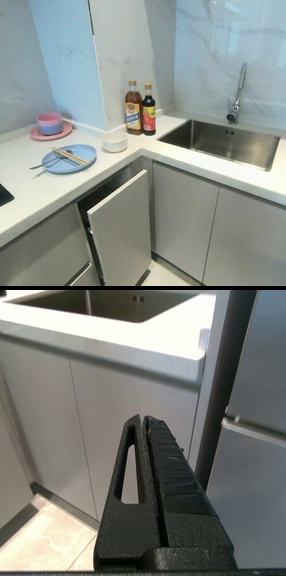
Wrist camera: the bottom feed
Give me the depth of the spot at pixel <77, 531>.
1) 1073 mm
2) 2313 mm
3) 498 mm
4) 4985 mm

1

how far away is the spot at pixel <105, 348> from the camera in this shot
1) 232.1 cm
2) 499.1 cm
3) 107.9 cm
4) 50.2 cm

4

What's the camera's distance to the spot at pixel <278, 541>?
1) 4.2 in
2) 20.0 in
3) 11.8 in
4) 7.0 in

2

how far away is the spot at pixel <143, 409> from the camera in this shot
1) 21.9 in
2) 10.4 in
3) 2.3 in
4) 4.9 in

1

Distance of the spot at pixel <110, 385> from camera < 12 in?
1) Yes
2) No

2

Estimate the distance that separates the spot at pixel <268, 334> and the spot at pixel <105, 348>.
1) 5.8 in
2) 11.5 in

2

